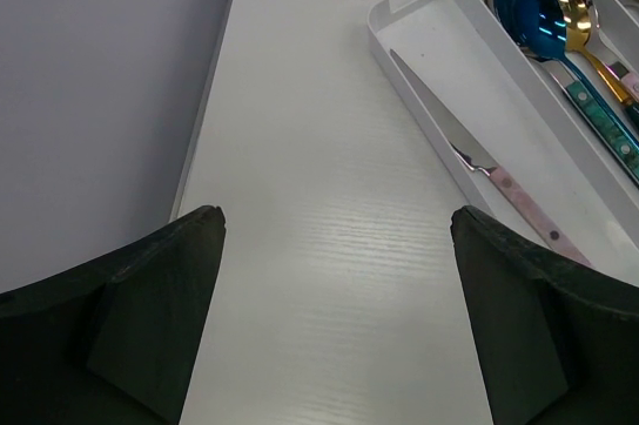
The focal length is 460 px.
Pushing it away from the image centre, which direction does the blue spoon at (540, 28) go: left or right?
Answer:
Right.
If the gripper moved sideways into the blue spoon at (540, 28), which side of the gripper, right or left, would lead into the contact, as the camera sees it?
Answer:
Right.
